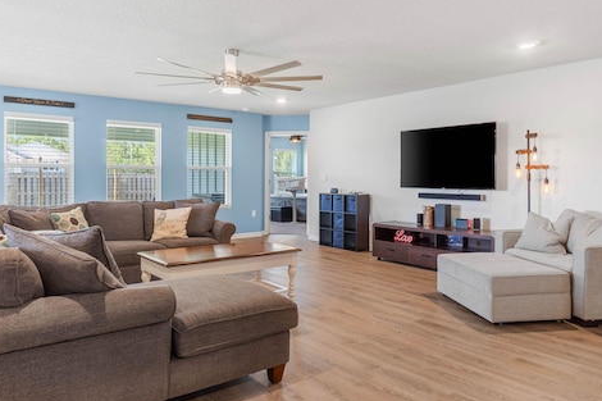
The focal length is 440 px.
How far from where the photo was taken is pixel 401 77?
5.47 m

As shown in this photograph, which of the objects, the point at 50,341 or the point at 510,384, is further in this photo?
the point at 510,384

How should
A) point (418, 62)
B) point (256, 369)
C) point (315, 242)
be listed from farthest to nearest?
point (315, 242) → point (418, 62) → point (256, 369)

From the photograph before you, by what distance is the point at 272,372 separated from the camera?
102 inches

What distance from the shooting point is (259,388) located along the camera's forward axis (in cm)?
255

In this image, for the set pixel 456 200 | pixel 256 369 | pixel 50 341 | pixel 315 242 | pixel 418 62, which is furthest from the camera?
pixel 315 242

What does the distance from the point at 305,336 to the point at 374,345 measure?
1.69 feet

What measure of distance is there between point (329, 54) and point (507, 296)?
2765 mm

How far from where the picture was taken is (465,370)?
2.76m

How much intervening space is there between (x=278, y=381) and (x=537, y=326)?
2.28 metres

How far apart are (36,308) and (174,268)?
1658 millimetres

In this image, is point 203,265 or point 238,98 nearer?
point 203,265

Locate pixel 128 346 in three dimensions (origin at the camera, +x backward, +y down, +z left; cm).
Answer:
(-209, 68, 80)

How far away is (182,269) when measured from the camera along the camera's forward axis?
141 inches

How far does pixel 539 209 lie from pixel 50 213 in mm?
5627

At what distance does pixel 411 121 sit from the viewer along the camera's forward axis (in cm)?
650

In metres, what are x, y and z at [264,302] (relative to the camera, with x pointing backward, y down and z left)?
(-2.50, 0.57, 0.21)

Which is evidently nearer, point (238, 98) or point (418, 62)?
point (418, 62)

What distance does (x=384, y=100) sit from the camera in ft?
22.6

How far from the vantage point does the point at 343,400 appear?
2.41m

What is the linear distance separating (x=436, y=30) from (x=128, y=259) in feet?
12.6

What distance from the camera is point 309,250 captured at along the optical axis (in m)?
7.14

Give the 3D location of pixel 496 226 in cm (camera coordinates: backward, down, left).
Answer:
(-556, 32, -246)
